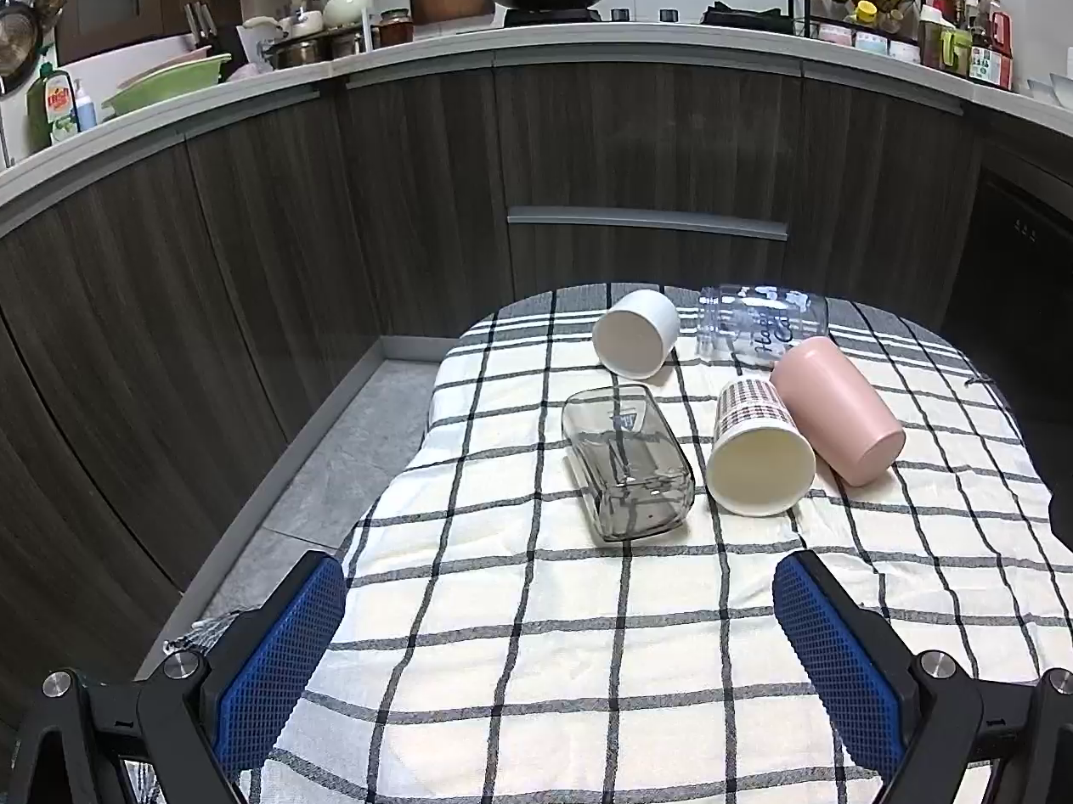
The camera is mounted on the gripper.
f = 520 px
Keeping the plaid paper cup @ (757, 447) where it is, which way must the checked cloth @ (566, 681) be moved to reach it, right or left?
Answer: right
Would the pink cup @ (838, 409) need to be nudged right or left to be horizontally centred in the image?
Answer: left
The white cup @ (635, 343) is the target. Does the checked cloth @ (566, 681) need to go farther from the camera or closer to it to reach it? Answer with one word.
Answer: farther
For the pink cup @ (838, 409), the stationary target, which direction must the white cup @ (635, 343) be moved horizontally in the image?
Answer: right
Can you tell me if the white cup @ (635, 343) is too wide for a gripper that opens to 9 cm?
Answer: No.
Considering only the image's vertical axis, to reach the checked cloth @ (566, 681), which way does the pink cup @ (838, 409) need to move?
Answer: down
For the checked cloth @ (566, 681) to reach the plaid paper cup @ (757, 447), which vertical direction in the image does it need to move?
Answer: up
